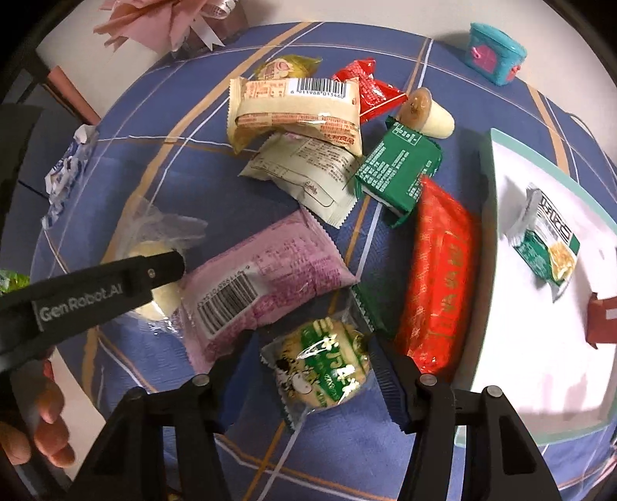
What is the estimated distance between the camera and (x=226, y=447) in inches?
4.49

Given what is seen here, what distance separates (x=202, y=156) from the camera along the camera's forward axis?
0.646ft

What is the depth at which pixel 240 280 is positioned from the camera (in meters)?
0.12

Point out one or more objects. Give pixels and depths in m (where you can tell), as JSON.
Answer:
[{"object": "white tray", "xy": [541, 347]}, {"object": "round green-printed cracker packet", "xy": [322, 366], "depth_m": 0.098}, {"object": "pink packet", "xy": [266, 278], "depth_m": 0.117}]

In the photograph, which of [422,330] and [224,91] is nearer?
[422,330]

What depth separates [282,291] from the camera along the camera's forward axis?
11.8 centimetres

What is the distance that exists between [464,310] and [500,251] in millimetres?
61

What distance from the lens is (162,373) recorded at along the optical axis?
137 millimetres

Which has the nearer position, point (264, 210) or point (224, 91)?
point (264, 210)

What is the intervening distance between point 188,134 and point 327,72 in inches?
6.64

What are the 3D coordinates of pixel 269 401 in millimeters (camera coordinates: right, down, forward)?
(-24, 92, 123)

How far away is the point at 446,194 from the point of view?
0.13m

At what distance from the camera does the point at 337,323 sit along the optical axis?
110mm

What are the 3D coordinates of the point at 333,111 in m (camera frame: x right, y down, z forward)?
(0.015, -0.088, 0.130)

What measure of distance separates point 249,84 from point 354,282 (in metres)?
0.14

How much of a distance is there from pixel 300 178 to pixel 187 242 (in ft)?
0.32

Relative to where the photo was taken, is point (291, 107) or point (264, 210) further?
point (264, 210)

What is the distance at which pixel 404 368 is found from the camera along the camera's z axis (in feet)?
0.25
